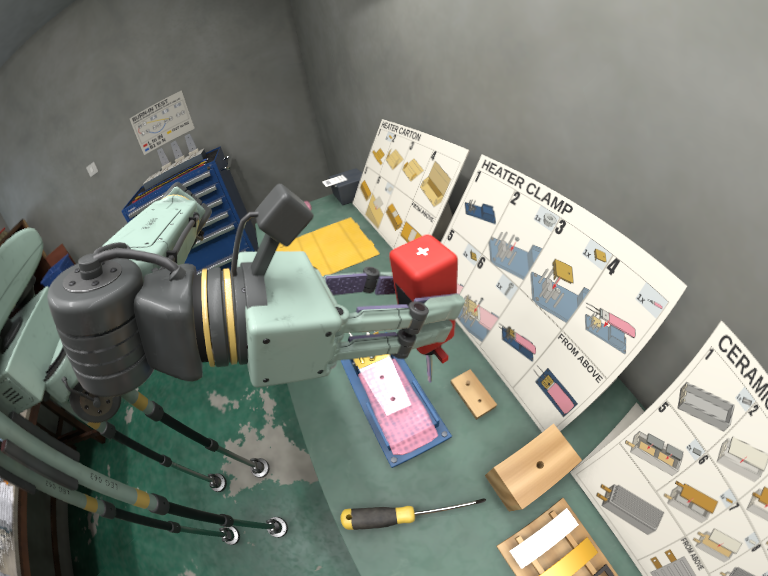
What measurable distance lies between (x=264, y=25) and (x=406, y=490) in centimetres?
234.0

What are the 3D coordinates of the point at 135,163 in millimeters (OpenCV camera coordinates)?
(-1738, -871, 1405)

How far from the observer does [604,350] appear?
12.17 inches

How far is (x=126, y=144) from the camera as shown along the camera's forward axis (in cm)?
129.1

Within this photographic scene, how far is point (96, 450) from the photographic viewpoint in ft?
3.58

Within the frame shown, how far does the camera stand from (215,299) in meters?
0.14

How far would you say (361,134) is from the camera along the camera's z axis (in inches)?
46.21

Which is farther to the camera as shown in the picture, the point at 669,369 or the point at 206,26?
the point at 206,26

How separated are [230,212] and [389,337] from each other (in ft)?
5.68

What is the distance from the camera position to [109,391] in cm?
11.2

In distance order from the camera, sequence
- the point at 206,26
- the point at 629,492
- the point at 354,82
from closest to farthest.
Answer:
the point at 629,492, the point at 354,82, the point at 206,26

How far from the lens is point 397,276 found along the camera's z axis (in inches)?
9.20

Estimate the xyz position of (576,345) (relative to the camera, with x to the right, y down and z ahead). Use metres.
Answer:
(0.271, 0.081, 0.347)

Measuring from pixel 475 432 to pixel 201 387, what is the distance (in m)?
1.65

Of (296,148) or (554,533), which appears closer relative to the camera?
(554,533)

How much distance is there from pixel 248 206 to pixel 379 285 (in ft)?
7.08

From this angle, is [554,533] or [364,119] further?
[364,119]

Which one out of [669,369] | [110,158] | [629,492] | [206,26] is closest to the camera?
[629,492]

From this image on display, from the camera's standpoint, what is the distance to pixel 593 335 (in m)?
0.33

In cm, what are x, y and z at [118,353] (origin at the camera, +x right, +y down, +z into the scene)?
(-14.7, 3.6, 11.3)

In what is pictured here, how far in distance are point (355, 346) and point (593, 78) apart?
0.45 metres

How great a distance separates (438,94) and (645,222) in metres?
0.53

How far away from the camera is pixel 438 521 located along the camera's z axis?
0.32 m
